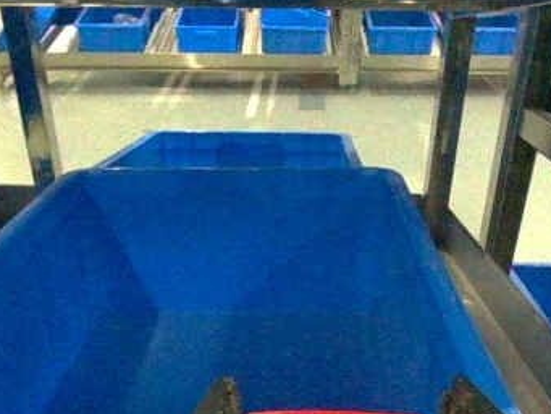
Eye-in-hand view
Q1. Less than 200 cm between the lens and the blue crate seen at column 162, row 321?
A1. Yep

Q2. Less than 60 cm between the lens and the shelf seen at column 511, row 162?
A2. Nope

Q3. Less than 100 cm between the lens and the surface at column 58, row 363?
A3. Yep

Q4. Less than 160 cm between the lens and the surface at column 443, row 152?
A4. Yep

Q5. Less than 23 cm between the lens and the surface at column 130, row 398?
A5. Nope

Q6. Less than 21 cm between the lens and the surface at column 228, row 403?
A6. Yep

